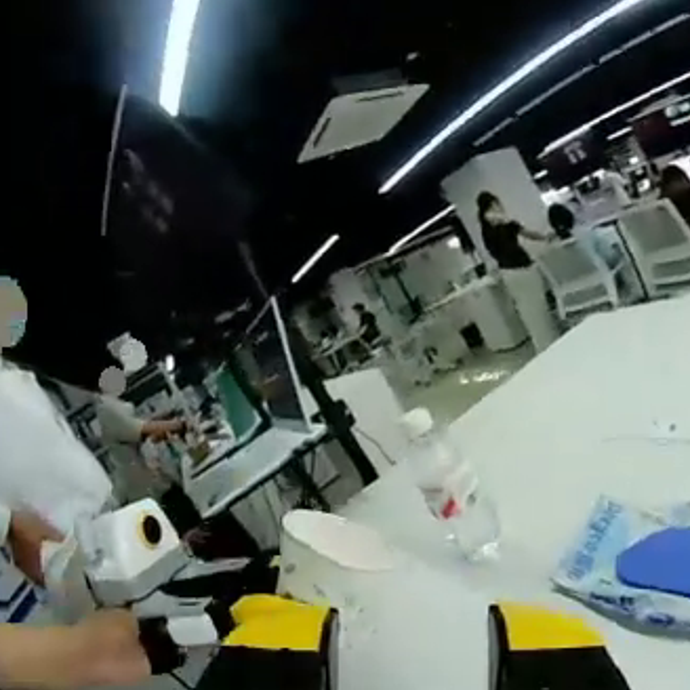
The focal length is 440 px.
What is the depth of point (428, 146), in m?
4.258
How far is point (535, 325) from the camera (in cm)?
375.9
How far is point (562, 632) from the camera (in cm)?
9.1
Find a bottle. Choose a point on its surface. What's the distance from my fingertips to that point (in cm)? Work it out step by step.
Where the fingertips would meet: at (441, 589), depth ≈ 12.8 cm
Bottle: at (449, 482), depth ≈ 43.6 cm
Forward = object depth − fingertip depth = 43.6 − 12.8 = 30.8 cm
Right of the fingertips ≈ 3.3 cm
Down from the fingertips ≈ 1.9 cm
Total distance = √(forward² + right² + down²) = √(30.8² + 3.3² + 1.9²) = 31.0 cm
